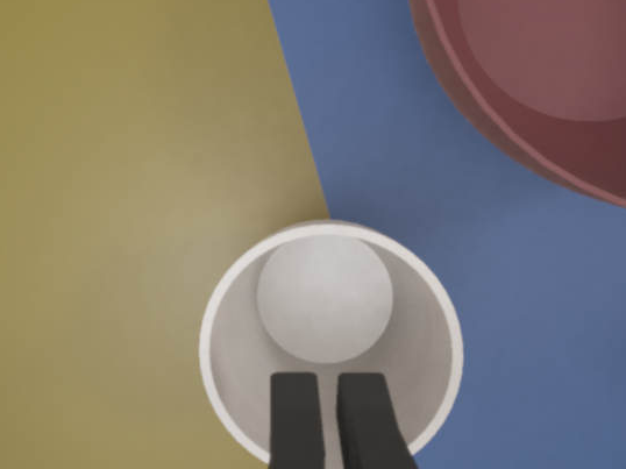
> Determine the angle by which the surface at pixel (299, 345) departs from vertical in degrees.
about 90°
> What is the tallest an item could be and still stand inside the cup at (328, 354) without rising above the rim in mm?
about 51 mm
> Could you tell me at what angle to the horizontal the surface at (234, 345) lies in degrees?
about 83°
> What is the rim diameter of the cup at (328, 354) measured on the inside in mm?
about 55 mm
